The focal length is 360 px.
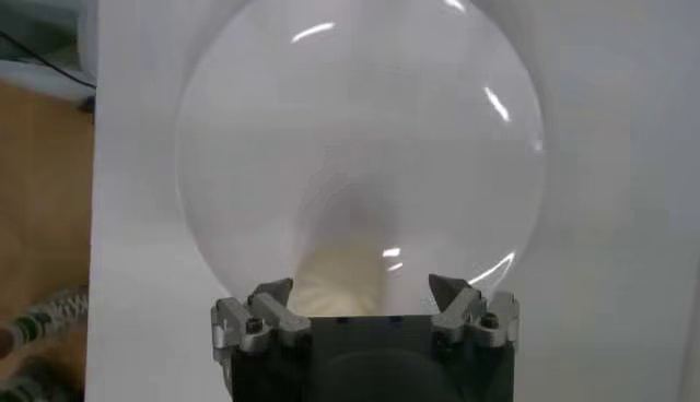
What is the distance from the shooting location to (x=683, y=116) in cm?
35.4

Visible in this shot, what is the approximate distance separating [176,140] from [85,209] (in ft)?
3.200

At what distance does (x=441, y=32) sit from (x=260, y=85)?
0.162m

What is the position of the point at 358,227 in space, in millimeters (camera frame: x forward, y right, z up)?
(333, 5, -19)

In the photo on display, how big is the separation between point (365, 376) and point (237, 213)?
0.722 feet

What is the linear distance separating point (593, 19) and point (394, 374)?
0.382 metres

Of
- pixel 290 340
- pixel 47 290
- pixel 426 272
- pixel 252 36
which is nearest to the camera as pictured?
pixel 290 340

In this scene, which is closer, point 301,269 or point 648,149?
point 301,269

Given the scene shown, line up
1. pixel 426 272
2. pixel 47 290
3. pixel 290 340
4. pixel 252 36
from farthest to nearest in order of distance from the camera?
pixel 47 290
pixel 426 272
pixel 252 36
pixel 290 340

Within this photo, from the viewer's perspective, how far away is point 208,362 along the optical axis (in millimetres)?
329

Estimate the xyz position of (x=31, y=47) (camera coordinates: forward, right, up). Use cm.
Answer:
(83.1, -74.7, 37.1)

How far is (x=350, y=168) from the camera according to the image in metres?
0.327

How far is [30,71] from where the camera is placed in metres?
0.775

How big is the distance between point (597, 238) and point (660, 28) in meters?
0.209

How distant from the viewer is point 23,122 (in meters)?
0.996

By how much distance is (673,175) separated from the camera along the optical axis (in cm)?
36.0

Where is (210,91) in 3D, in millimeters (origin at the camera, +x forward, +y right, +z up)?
(295, -116, 95)

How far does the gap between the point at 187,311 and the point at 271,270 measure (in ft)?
0.279

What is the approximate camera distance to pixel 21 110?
3.255ft

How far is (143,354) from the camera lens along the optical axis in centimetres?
32.3

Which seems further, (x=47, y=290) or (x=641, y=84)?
(x=47, y=290)

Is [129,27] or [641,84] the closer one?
[129,27]

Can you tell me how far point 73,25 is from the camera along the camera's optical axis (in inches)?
31.92
